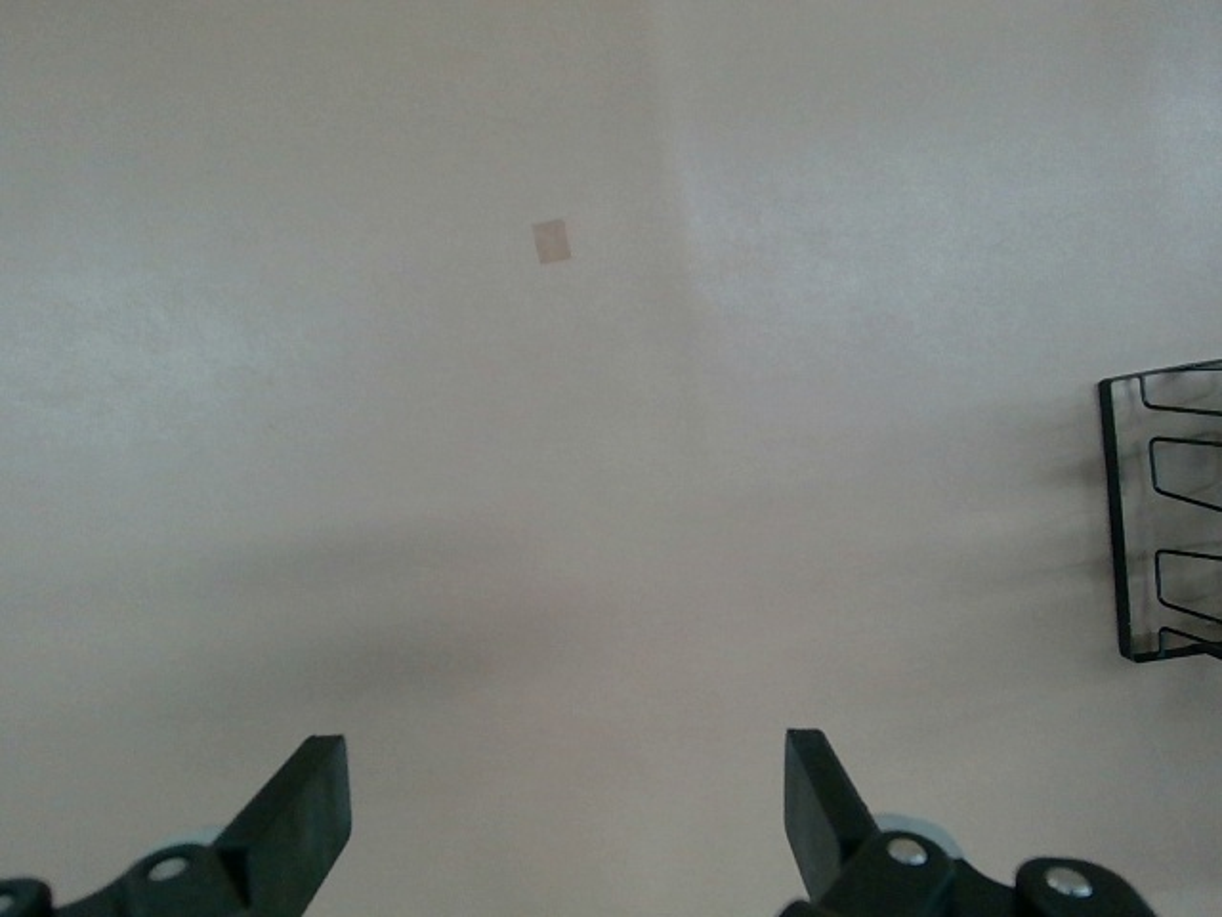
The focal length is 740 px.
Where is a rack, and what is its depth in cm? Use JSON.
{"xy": [1159, 415], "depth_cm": 56.7}
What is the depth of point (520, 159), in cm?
53.9
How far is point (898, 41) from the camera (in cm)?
53.4
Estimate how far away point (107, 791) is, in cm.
58.7
